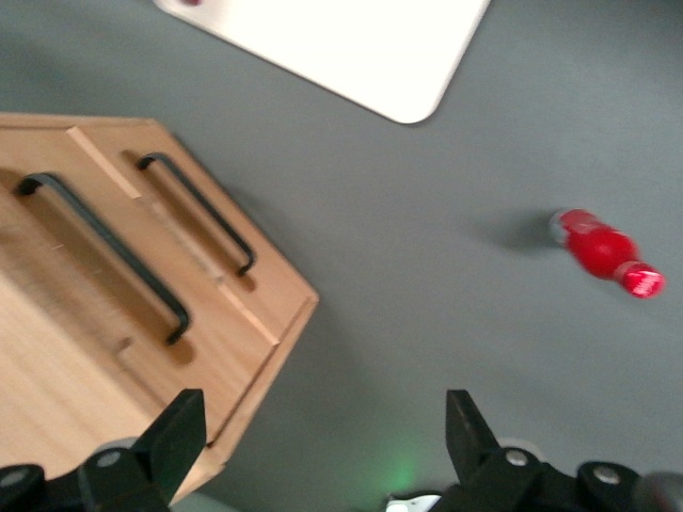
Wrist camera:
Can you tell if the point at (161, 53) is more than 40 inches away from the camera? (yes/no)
No.
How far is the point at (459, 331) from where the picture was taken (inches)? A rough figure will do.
23
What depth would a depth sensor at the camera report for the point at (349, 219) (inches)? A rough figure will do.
22
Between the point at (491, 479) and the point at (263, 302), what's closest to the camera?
point at (491, 479)
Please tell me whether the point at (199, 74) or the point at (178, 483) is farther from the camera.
point at (199, 74)
